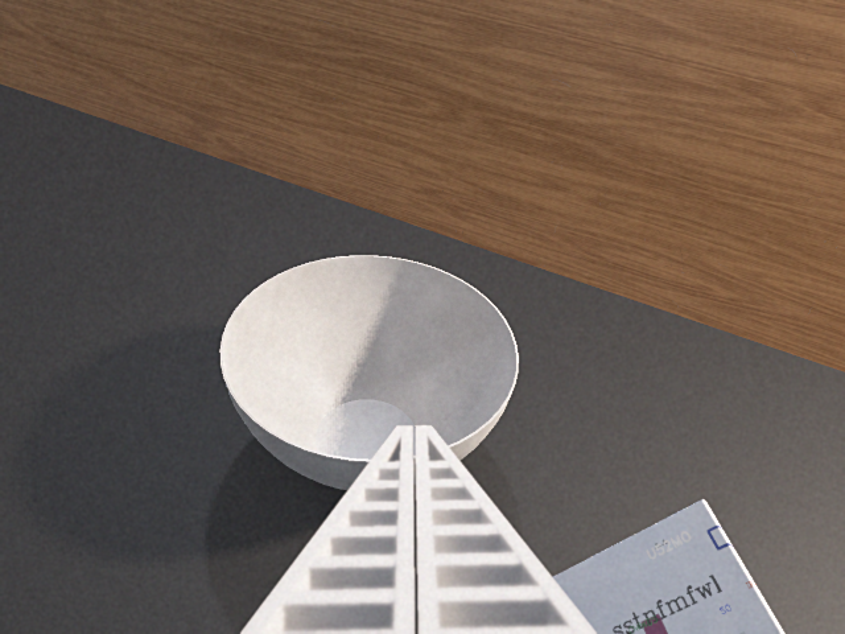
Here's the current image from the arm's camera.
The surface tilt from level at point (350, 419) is 0°.
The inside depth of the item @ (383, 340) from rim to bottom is 0.094 metres.
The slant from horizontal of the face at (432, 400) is 49°.
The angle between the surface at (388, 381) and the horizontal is 47°.
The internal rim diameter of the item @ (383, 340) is 0.175 metres.
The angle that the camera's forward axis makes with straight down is 50°.
